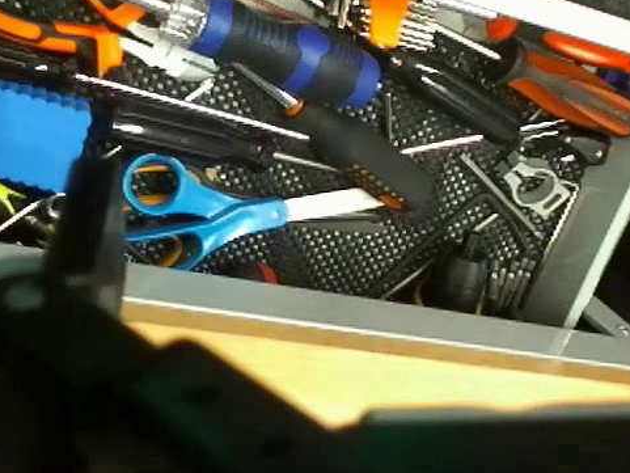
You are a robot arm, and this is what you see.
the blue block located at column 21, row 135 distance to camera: 42.8 cm
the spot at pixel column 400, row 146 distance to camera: 55.9 cm
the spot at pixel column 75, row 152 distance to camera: 43.9 cm
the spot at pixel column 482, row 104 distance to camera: 55.6 cm
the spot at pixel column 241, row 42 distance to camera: 45.3 cm
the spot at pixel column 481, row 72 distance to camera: 55.4 cm
